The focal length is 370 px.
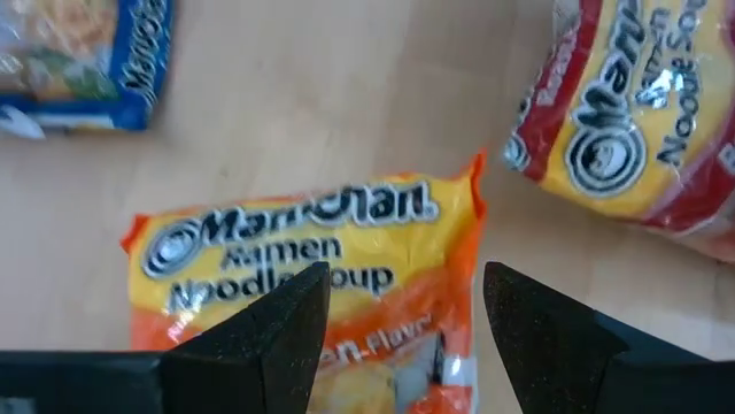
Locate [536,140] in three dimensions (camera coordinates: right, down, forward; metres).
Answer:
(0.049, -0.021, 0.109)

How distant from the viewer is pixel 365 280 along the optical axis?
0.361 feet

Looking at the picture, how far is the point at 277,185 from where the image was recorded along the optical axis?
0.149m

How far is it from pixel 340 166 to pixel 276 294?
0.079 meters

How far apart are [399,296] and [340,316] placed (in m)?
0.018

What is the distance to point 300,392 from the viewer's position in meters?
0.079

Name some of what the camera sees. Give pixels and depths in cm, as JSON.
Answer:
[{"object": "orange packet", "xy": [385, 251], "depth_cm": 11.1}]

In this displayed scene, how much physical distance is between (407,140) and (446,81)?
0.107ft

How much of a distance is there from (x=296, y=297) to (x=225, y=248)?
0.145ft

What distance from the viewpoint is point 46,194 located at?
14.6 centimetres

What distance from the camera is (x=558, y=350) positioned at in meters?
0.070

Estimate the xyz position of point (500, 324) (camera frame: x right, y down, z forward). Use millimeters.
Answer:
(33, 29, 94)

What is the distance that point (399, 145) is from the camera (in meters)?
0.153

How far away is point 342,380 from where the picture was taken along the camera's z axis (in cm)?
10.5

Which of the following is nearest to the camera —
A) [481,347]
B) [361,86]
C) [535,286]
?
[535,286]

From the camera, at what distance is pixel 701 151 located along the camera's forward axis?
11.1 cm

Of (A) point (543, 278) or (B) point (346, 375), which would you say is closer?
(B) point (346, 375)

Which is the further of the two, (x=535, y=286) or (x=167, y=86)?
(x=167, y=86)
